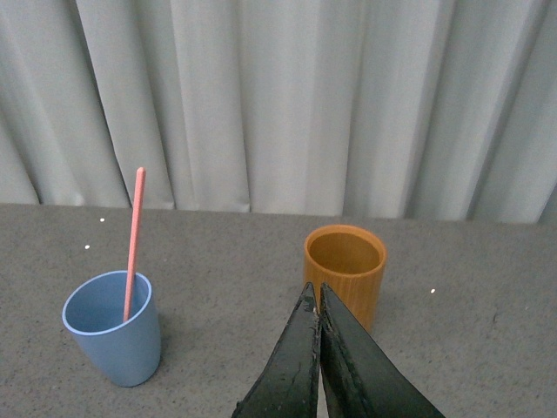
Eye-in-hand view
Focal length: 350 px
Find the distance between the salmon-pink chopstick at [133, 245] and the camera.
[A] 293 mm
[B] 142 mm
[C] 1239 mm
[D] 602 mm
[A] 293 mm
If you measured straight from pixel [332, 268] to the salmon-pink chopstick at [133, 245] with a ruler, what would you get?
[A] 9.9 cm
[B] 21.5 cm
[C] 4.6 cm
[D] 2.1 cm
[B] 21.5 cm
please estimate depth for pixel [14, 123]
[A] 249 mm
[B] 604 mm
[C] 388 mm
[B] 604 mm
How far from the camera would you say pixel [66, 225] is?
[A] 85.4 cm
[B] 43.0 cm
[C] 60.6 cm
[C] 60.6 cm
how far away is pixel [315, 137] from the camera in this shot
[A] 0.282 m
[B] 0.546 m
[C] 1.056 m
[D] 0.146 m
[B] 0.546 m
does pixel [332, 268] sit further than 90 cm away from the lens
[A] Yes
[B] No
[B] No
